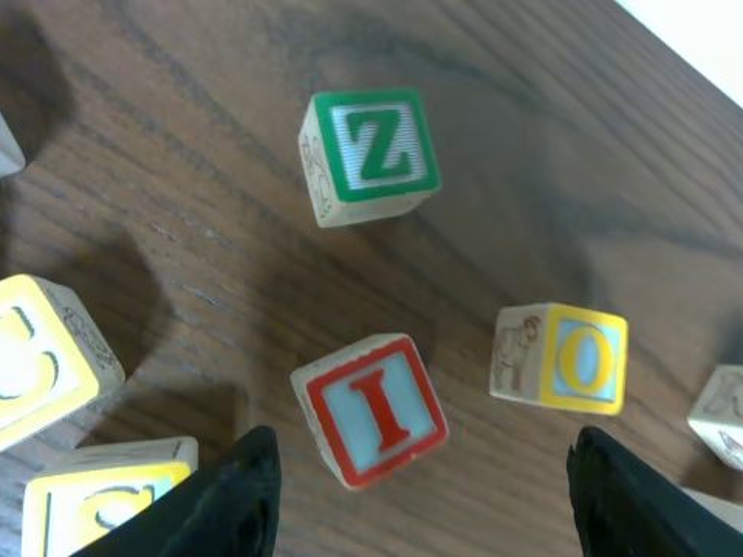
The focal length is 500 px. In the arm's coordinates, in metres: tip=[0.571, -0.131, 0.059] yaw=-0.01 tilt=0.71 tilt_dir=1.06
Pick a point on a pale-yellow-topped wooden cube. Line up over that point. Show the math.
Pale-yellow-topped wooden cube: pixel (20, 362)
Where the gripper would land: (369, 433)
Gap right in the picture ≈ -0.073 m
Gap up in the picture ≈ 0.016 m
Picture right, in the arm's axes = (cos(yaw), sin(yaw)) = (cos(-0.01), sin(-0.01)) = (1.000, -0.010)
Picture up, in the arm's axes = (-sin(yaw), cos(yaw)) = (0.010, 1.000)
Move = gap right × picture right + gap up × picture up = -0.073 × (1.000, -0.010) + 0.016 × (0.010, 1.000) = (-0.073, 0.017) m
Target = tip + move = (0.571, -0.131) + (-0.073, 0.017) = (0.498, -0.114) m
Distance to move = √((-0.073)² + 0.017²) = 0.075 m
Already lined up (within 0.02 m)? 0.075 ≥ 0.02, so no
